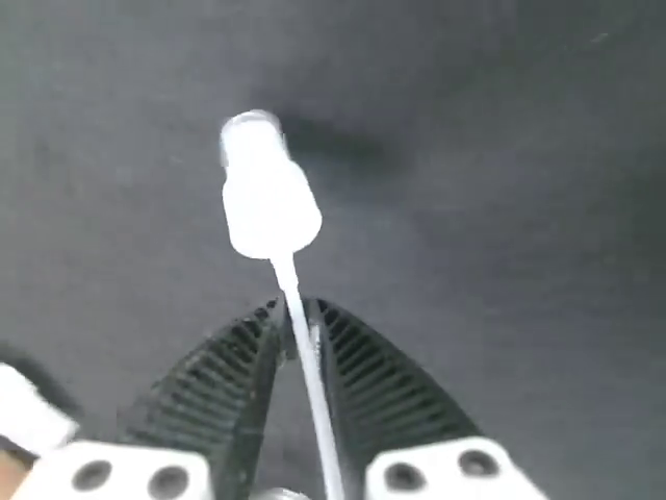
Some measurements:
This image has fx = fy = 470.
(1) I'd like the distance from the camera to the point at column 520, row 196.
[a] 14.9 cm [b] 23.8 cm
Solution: a
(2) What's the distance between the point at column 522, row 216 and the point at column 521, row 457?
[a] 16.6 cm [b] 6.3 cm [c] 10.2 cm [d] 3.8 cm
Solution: c
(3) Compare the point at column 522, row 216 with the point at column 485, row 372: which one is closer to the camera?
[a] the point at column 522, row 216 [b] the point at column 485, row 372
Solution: a
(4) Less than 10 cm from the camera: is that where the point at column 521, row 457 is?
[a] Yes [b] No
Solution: b
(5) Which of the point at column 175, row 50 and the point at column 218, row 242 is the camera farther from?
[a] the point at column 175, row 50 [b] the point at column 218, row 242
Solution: b
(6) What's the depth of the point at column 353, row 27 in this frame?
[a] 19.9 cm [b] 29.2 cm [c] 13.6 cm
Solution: c
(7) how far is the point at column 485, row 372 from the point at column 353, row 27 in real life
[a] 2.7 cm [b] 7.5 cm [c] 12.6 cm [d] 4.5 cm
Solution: c
